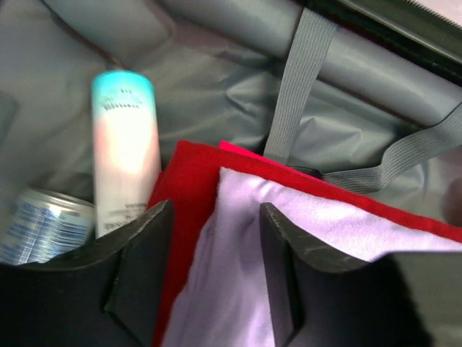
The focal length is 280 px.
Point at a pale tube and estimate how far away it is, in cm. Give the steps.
Position in the image: (125, 135)
Endpoints: (94, 154), (159, 152)
Size in the image = sqrt((159 - 94)^2 + (154 - 152)^2) = 65 px
Actual size ≈ 4.2 cm
Depth = focal length * actual size / size in the image = 280 * 4.2 / 65 = 18.1 cm
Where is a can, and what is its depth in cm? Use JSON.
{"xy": [53, 222], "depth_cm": 17.1}
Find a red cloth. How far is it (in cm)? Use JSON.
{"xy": [188, 182], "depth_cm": 15.3}
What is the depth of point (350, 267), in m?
0.07
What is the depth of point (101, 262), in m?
0.07
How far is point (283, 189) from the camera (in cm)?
14.9
